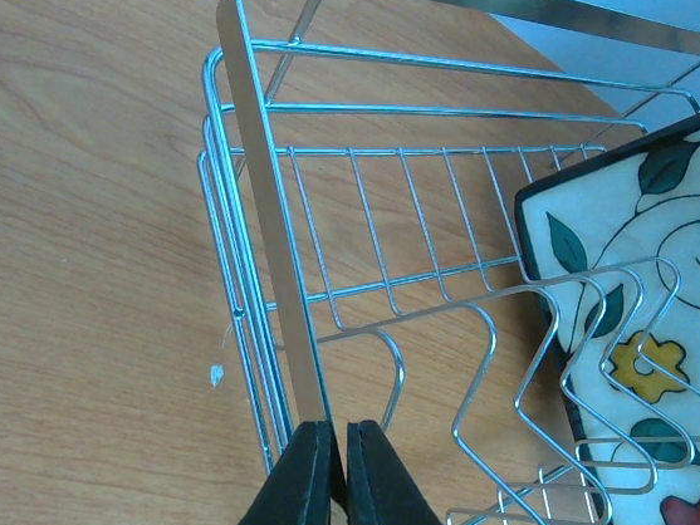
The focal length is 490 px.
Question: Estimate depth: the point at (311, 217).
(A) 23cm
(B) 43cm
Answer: A

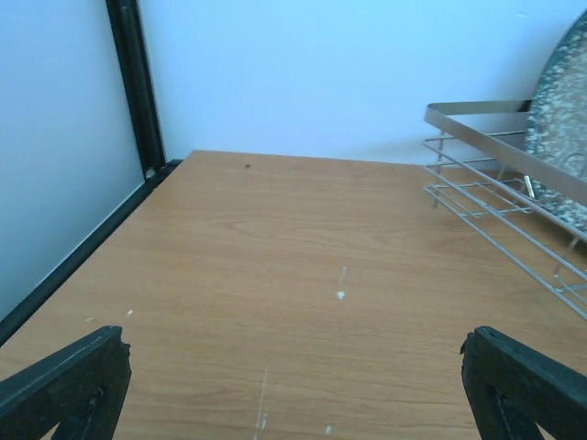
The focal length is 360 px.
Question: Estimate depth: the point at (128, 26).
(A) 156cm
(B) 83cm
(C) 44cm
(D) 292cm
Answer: C

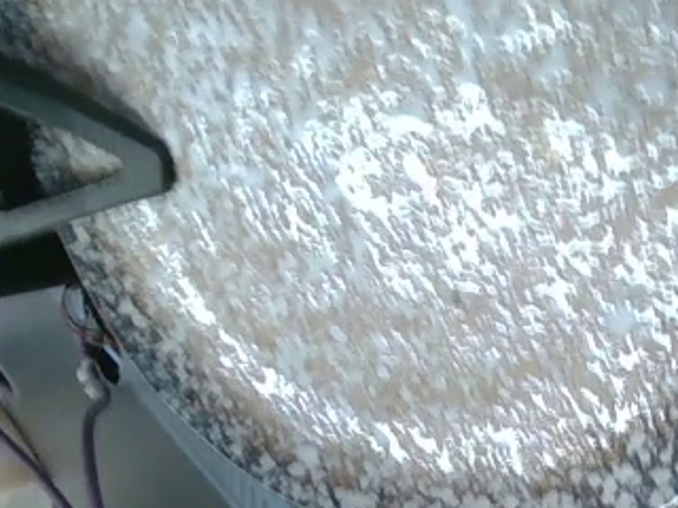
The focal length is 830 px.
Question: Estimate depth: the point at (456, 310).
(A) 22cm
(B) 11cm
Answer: A

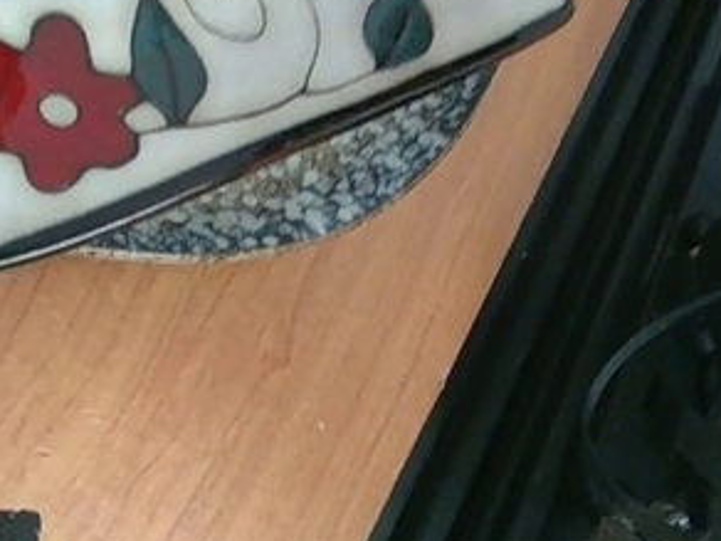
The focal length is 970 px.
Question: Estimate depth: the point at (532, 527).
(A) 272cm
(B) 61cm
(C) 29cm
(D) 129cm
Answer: C

